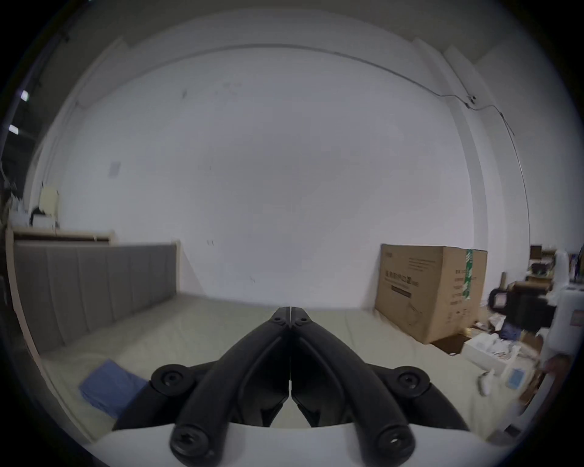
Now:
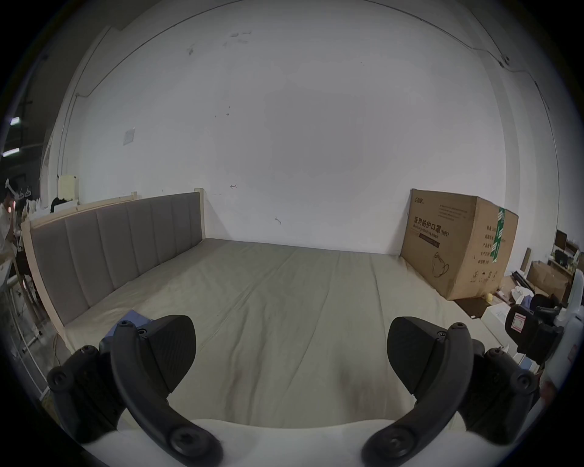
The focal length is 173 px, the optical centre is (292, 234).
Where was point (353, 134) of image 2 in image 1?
[326, 196]
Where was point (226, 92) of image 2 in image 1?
[211, 146]
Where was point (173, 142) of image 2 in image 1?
[155, 188]
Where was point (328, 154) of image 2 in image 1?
[303, 216]
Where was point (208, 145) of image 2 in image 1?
[189, 198]
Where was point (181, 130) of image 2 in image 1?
[164, 178]
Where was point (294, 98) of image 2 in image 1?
[274, 159]
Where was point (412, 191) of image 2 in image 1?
[382, 246]
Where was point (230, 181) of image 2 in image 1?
[207, 237]
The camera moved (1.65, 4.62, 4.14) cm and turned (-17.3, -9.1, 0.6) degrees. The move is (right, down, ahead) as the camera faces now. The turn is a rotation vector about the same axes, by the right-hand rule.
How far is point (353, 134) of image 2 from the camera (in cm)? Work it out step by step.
In image 1: (326, 196)
Lens distortion: too large to triangulate
Depth by eye ≈ 96.1 cm
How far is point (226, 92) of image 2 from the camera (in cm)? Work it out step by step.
In image 1: (211, 146)
Lens distortion: too large to triangulate
Depth by eye ≈ 95.1 cm
